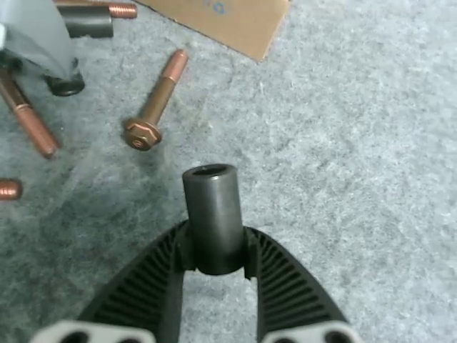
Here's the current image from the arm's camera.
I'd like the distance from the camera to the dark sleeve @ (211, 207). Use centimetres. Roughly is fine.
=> 11
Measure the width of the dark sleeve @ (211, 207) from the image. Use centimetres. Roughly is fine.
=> 2
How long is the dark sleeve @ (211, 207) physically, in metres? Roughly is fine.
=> 0.04
